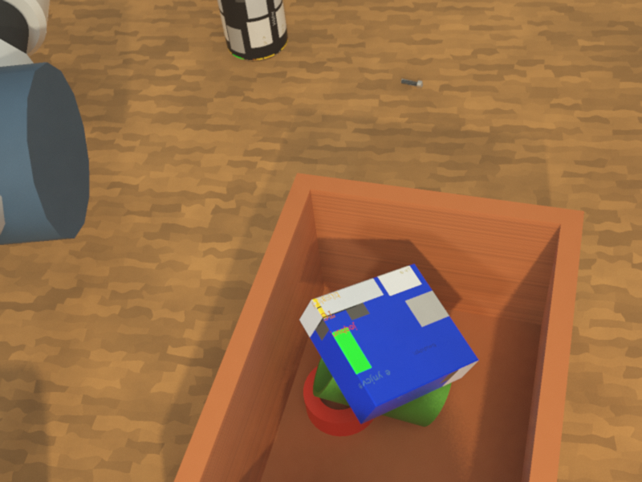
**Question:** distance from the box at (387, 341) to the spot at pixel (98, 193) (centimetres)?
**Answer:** Roughly 38.2 cm

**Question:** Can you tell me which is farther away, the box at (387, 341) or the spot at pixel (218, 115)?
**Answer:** The spot at pixel (218, 115)

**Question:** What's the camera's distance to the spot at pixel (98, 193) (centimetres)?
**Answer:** Roughly 78.6 cm

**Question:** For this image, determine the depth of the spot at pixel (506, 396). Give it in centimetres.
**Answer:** Roughly 60.9 cm

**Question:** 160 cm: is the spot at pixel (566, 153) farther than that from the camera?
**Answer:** No

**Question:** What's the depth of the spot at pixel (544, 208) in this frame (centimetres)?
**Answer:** Roughly 56.7 cm

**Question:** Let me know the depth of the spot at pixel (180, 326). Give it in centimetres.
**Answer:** Roughly 67.9 cm

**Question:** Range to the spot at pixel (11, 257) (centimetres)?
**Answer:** Roughly 74.3 cm

